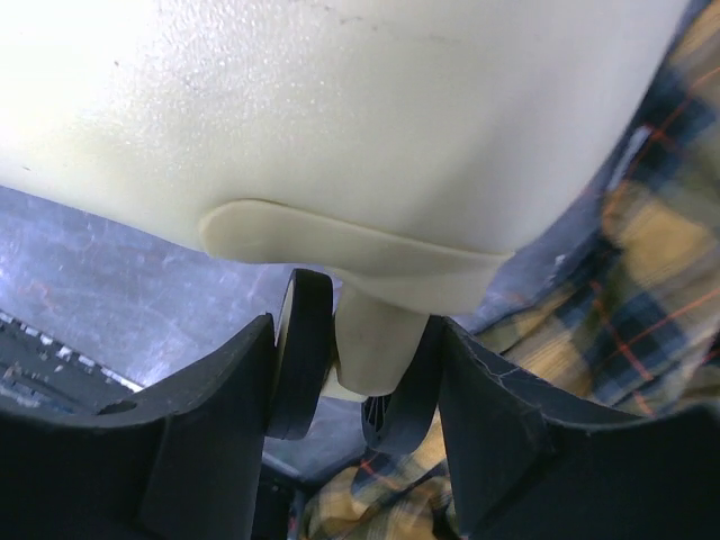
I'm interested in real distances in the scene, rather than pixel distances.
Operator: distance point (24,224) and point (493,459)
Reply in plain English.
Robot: Approximately 14.2 inches.
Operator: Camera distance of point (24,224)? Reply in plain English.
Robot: The camera is 12.4 inches from point (24,224).
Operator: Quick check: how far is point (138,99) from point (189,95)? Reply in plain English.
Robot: Around 0.4 inches, point to point.
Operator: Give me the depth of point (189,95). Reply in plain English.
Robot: That's 3.0 inches.
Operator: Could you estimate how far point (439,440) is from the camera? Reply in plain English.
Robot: 15.8 inches, roughly.
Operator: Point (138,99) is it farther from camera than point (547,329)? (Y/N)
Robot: N
